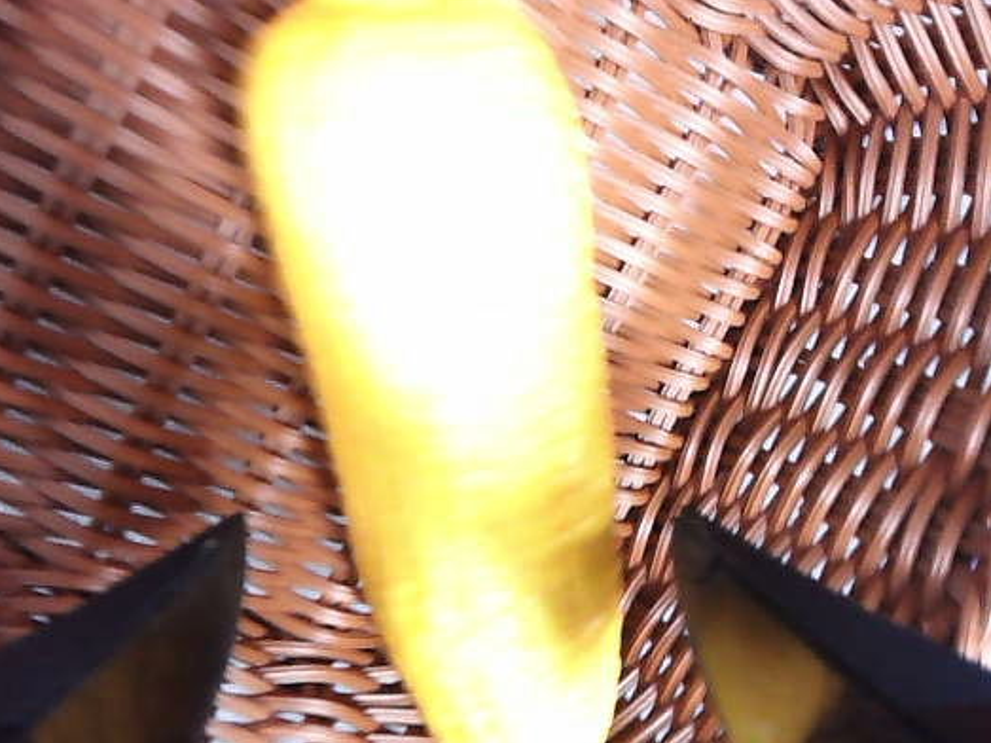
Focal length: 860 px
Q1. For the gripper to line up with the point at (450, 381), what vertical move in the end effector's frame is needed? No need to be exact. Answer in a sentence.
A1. The vertical component of the point at (450, 381)'s offset from the gripper axis, in the wrist image, is 2 cm up.

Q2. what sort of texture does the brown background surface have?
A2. It has a woven wicker texture with small gaps between the strands.

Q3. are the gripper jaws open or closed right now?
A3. open

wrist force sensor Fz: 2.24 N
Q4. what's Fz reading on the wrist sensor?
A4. 2.24 N

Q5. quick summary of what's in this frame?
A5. A long, overexposed yellow object lies on brown wickerwork, with two dark gripper tips reaching in from the bottom corners.

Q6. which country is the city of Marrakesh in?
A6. Marrakesh is in Morocco.

